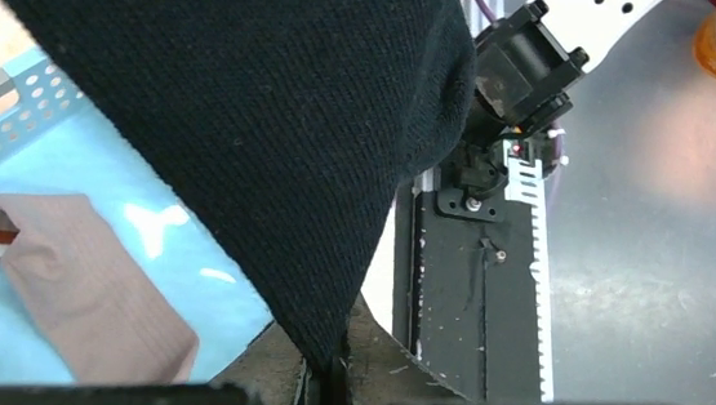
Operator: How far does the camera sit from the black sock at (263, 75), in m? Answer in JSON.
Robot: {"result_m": 0.075}
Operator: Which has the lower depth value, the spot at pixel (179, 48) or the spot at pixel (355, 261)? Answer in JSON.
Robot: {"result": "spot at pixel (179, 48)"}
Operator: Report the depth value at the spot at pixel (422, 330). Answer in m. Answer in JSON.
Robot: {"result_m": 0.474}
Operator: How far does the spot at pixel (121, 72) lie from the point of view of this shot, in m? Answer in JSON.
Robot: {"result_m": 0.067}
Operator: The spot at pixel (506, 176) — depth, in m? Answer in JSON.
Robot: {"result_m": 0.539}
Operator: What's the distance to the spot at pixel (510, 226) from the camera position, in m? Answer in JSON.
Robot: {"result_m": 0.532}
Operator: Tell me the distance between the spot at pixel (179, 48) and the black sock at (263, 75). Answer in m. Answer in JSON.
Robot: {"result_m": 0.012}
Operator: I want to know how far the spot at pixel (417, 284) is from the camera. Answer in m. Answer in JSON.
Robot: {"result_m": 0.487}
